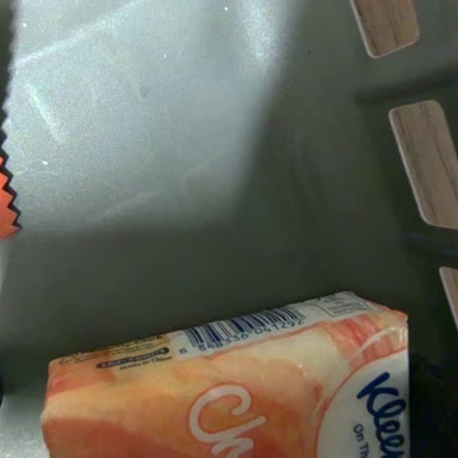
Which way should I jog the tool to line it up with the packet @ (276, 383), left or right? right
